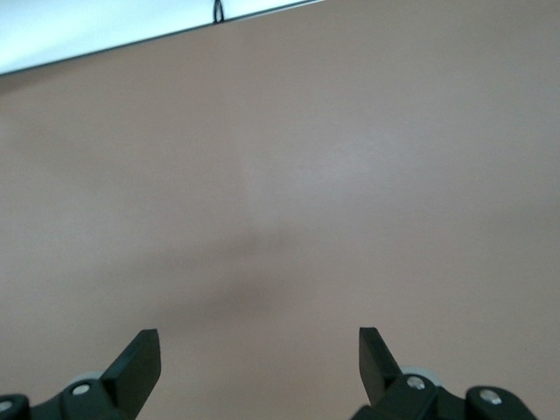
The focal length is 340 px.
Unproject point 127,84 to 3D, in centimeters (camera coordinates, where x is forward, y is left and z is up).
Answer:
(54.9, 25.3, 20.7)

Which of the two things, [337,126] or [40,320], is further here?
[40,320]

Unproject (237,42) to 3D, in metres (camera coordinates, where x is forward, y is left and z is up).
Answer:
(0.538, 0.072, 0.270)

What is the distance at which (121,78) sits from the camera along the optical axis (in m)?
0.549

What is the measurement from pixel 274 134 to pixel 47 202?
39.6 cm

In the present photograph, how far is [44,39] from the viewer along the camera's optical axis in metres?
0.538

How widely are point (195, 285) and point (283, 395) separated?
232 mm

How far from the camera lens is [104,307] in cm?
56.4

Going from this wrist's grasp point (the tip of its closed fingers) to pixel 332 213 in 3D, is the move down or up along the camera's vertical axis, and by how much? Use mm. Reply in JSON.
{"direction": "up", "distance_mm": 56}

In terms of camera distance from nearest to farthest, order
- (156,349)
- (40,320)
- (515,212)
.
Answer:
(156,349), (515,212), (40,320)

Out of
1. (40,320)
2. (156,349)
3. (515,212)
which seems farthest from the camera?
(40,320)

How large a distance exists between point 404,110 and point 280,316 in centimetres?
38.3

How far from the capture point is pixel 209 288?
554 millimetres

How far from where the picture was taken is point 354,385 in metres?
0.548

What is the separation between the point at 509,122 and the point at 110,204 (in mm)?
651

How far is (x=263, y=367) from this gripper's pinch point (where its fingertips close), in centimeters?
43.8

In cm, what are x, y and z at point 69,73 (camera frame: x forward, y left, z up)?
(55.3, 35.1, 22.7)

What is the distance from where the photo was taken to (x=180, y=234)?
553mm

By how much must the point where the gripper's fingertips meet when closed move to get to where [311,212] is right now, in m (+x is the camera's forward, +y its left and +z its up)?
(0.378, -0.057, 0.059)

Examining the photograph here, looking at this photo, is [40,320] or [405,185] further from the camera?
[40,320]

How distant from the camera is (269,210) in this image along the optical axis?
21.46 inches

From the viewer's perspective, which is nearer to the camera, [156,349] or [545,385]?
[156,349]

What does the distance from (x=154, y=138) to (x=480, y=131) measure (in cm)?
51.8

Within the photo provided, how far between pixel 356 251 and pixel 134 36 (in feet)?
1.638

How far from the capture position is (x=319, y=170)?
1.767ft

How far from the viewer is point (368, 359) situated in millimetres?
131

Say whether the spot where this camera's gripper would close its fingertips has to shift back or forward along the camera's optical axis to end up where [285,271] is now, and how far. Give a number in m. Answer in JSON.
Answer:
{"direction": "forward", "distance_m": 0.384}
